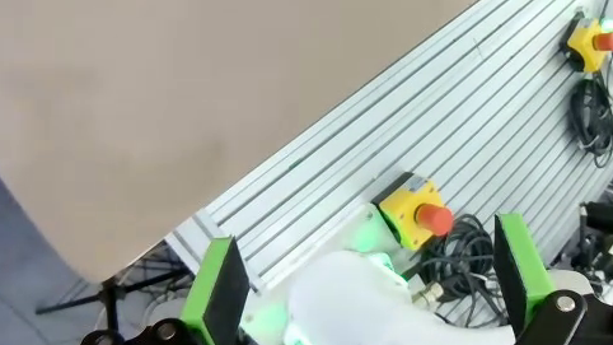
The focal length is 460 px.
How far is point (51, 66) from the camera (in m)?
0.304
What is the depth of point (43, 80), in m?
0.302
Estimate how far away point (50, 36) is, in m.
0.302
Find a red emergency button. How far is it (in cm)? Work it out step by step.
Location: (434, 219)
Edge pixels: (416, 216), (451, 223)
Span in pixels = sqrt((451 - 416)^2 + (223 - 216)^2) = 36 px
Actual span ≈ 4.7 cm
Distance = focal length * actual span / span in pixels = 460 * 4.7 / 36 = 60.1 cm
